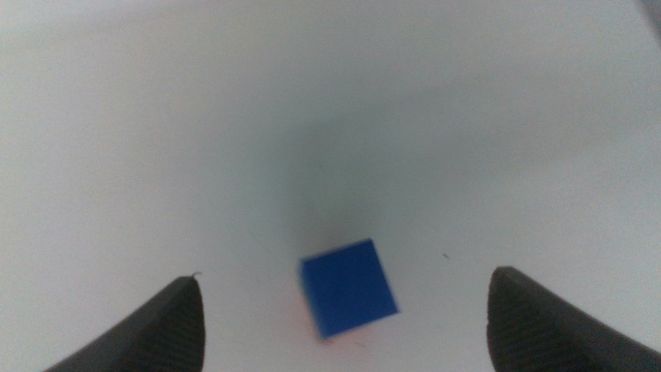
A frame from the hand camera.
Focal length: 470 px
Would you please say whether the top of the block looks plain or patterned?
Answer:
Plain
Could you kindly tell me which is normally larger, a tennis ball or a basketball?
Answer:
A basketball
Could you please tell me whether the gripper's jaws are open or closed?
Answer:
Open
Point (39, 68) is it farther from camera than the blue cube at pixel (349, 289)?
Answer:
yes
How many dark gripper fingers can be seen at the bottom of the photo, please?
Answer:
Two
